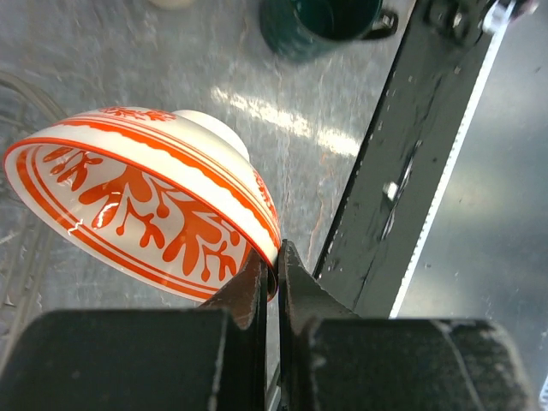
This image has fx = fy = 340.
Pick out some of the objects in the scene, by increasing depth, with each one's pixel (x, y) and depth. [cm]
- dark green mug: [298, 31], 26.8 cm
- metal wire dish rack: [24, 106], 28.3 cm

